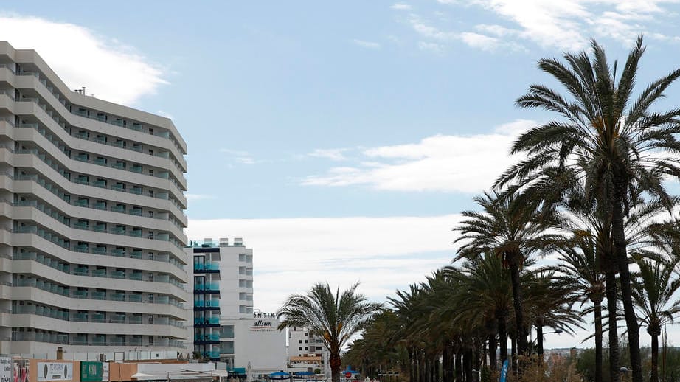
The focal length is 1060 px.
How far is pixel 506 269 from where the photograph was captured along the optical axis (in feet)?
186

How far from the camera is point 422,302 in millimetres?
75847

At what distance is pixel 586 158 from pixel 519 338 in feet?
69.1

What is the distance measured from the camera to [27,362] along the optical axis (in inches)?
2232

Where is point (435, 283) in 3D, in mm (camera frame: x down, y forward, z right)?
(6612, 75361, 6861)

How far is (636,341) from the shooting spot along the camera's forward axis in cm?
3720

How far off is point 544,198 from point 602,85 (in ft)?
17.5

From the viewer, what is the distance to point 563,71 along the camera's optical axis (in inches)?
1365

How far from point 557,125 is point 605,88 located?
205 centimetres

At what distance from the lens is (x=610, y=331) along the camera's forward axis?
3835 cm

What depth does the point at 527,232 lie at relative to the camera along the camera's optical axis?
50.1m

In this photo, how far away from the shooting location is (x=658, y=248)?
41.9 metres

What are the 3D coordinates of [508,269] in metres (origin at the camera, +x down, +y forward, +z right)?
(4.14, 55.35, 8.90)

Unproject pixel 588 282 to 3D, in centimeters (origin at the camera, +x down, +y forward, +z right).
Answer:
(419, 4779, 1134)

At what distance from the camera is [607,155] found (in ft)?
112
